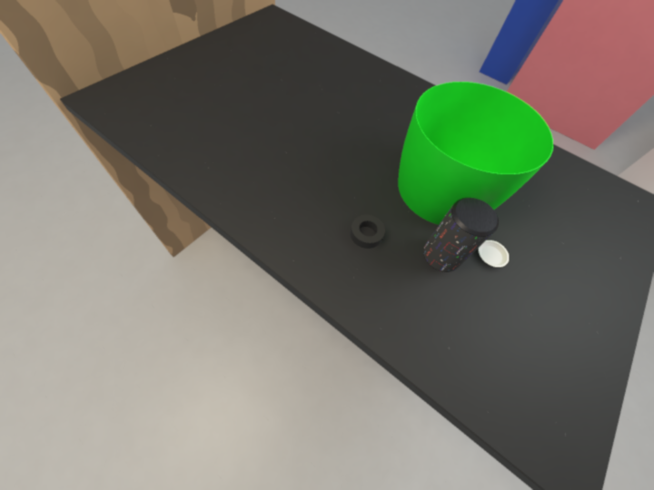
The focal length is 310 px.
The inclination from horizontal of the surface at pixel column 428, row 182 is 86°.
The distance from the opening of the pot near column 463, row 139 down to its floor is 15.0 centimetres.
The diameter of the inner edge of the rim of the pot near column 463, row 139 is 20.9 centimetres.
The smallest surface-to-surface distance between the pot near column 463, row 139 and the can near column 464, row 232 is 1.6 centimetres.
